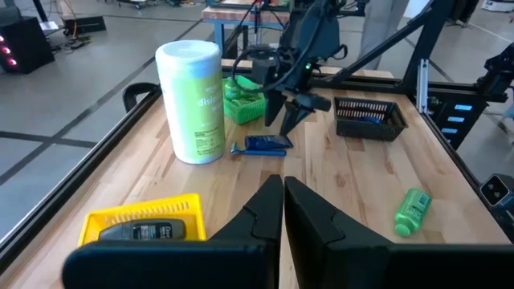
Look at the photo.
Camera-to-black tray located at <352, 108> range, in inches?
26.0 inches
Measure the black tray located at <352, 108> for me, longest side. I need it in inches.
6.5 inches
What distance is there between the black tray located at <352, 108> and the green tray located at <243, 113>, in inches?
10.9 inches
At what distance from the camera does the green tray located at <243, 113> appear, in inches?
24.6 inches
